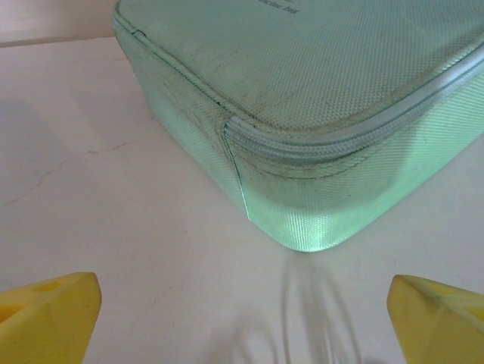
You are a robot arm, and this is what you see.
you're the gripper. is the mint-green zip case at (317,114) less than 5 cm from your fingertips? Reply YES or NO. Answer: NO
